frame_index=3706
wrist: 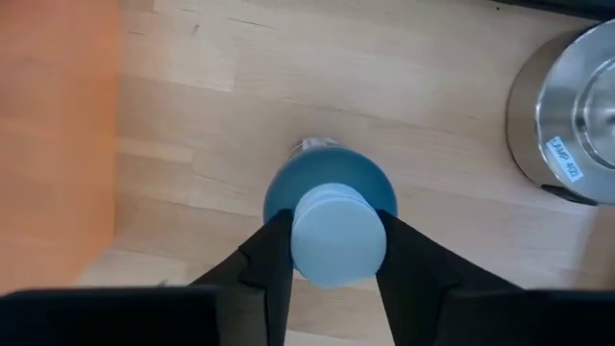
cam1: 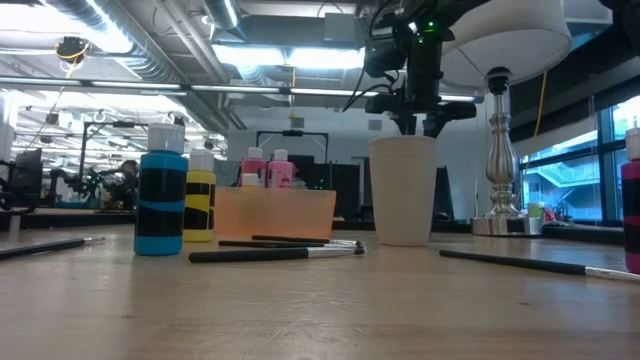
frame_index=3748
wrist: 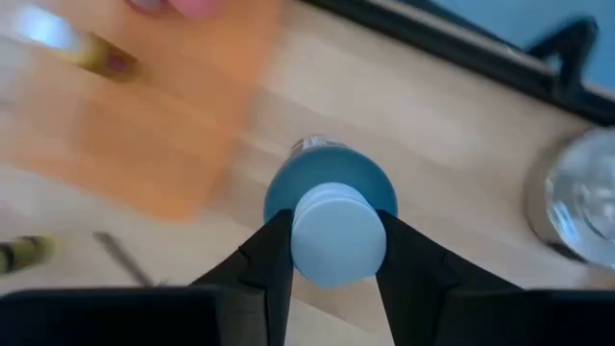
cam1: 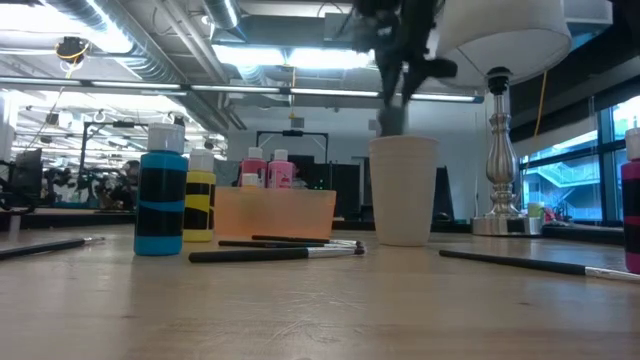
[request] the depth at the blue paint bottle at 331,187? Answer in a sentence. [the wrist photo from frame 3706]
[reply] The camera is separated from the blue paint bottle at 331,187 by 0.102 m.
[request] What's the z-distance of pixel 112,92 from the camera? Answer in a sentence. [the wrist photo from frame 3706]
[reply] The camera depth at pixel 112,92 is 0.237 m.
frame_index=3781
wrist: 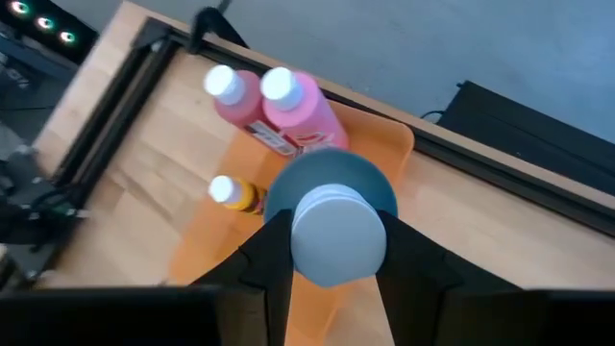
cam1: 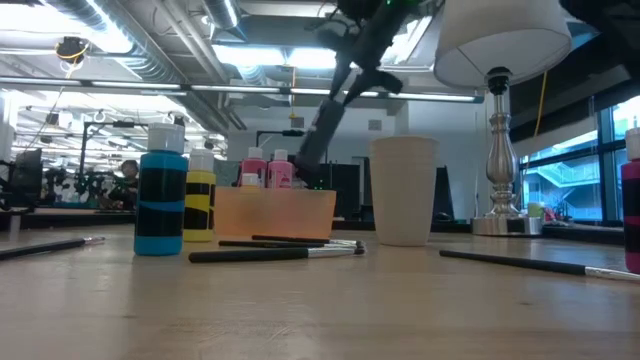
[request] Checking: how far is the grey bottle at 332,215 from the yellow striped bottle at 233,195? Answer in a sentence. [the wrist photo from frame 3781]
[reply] A straight line from the grey bottle at 332,215 to the yellow striped bottle at 233,195 would be 0.233 m long.
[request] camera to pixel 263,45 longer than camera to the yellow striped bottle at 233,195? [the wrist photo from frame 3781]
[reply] Yes.
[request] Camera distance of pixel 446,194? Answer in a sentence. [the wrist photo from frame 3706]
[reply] The distance between the lens and pixel 446,194 is 0.250 m.
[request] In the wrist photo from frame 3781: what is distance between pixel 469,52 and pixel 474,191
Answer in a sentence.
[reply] The segment joining pixel 469,52 and pixel 474,191 has a length of 1.082 m.
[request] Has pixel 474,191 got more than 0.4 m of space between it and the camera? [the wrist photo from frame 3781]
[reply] No.
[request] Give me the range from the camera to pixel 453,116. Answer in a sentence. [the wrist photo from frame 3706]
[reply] Pixel 453,116 has a depth from the camera of 0.241 m.
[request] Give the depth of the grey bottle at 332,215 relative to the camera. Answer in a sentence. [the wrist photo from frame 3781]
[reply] The grey bottle at 332,215 sits 0.089 m from the camera.
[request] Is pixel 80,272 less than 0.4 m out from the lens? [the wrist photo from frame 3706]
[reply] Yes.
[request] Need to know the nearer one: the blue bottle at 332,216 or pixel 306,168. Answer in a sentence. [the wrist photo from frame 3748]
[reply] Of the blue bottle at 332,216 and pixel 306,168, the lower depth value goes to the blue bottle at 332,216.
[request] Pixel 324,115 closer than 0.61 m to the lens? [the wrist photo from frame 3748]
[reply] Yes.
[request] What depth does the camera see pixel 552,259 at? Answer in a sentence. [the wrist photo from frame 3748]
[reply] The distance between the lens and pixel 552,259 is 0.315 m.
